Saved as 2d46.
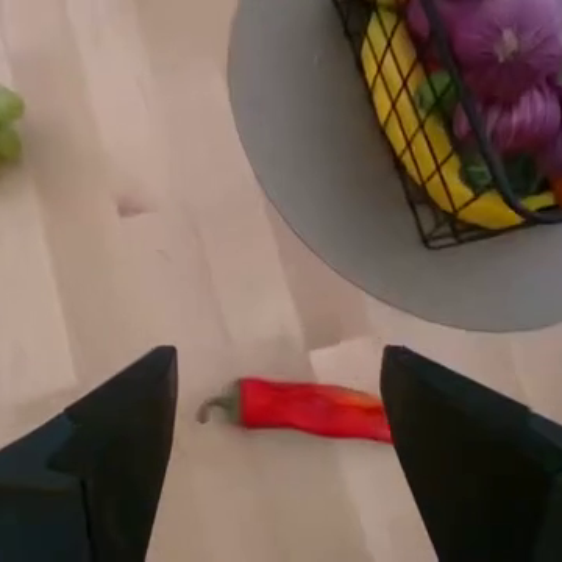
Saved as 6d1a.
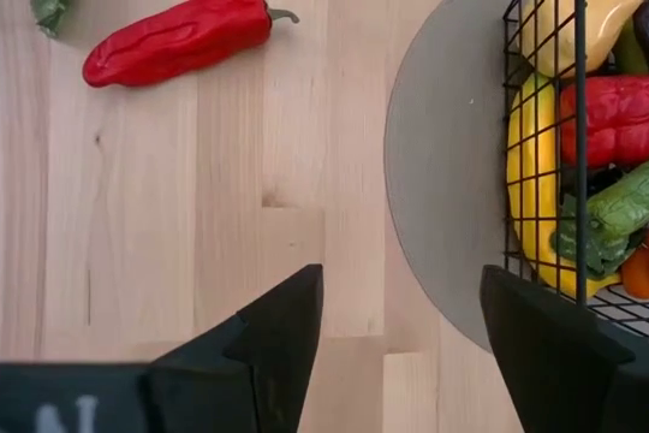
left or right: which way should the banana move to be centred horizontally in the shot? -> left
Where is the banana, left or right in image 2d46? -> right
